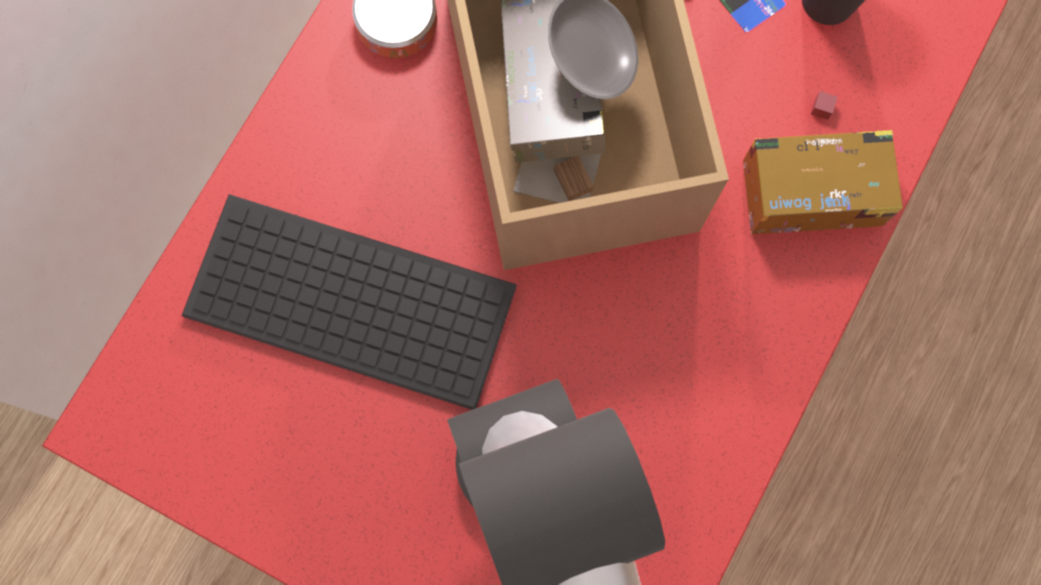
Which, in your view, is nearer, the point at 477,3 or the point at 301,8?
the point at 477,3

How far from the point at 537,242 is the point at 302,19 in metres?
0.856

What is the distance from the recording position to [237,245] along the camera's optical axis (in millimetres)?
1221

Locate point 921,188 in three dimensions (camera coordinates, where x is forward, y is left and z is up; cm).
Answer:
(192.6, -61.9, 16.0)

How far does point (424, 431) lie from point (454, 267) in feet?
0.533

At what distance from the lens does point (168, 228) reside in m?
1.775

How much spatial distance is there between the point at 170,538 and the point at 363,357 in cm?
76.2

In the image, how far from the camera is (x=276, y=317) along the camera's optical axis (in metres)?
1.209

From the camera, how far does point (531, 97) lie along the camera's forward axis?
118.5cm

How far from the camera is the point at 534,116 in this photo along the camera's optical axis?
117.8cm

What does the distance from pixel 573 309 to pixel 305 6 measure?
84.0 centimetres

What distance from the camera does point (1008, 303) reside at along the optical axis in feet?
6.193

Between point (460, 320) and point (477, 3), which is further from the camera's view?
point (477, 3)

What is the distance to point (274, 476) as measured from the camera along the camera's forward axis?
118.9cm

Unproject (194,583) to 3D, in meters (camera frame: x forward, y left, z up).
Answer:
(1.790, 0.468, -0.419)

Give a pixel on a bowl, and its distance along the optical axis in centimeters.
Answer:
[593,46], 118.4 centimeters

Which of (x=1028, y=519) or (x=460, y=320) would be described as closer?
(x=460, y=320)

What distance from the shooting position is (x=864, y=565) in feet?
5.911

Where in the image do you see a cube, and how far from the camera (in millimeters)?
[824,105], 1255 millimeters
